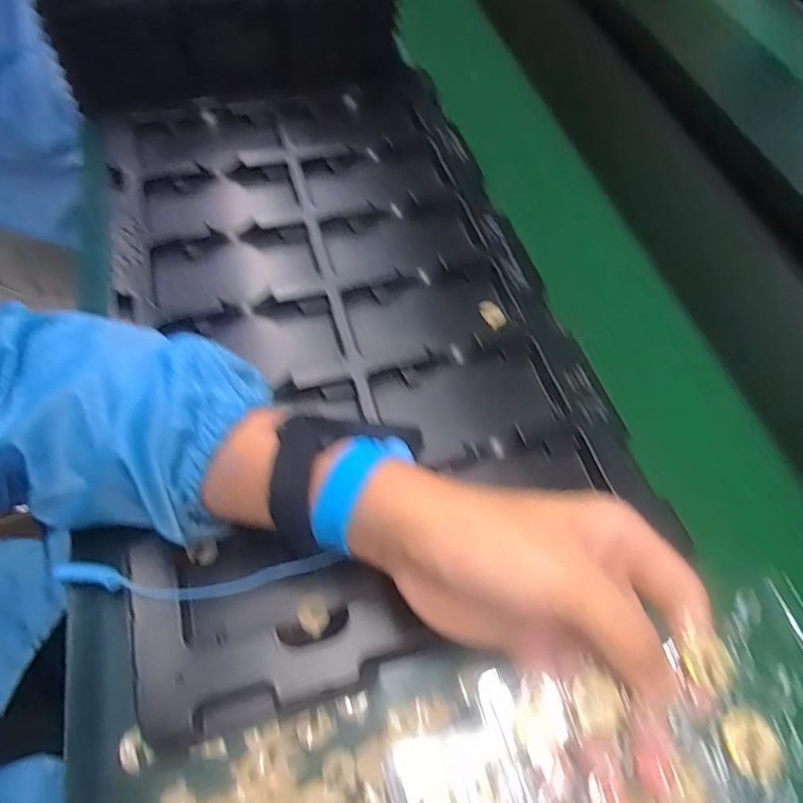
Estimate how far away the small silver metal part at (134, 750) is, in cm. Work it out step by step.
Opposite edges: (125, 732), (148, 768)
Real span ≈ 2.2 cm
Span in pixels = √((148 - 125)² + (768 - 732)²) = 43 px
Focal length ≈ 560 px
Distance from the camera = focal length × real span / span in pixels = 560 × 2.2 / 43 = 28.7 cm
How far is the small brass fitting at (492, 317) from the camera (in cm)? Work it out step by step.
Opposite edges: (482, 301), (501, 327)
Real span ≈ 2.6 cm
Span in pixels = √((501 - 482)² + (327 - 301)²) = 32 px
Distance from the camera = focal length × real span / span in pixels = 560 × 2.6 / 32 = 45.5 cm
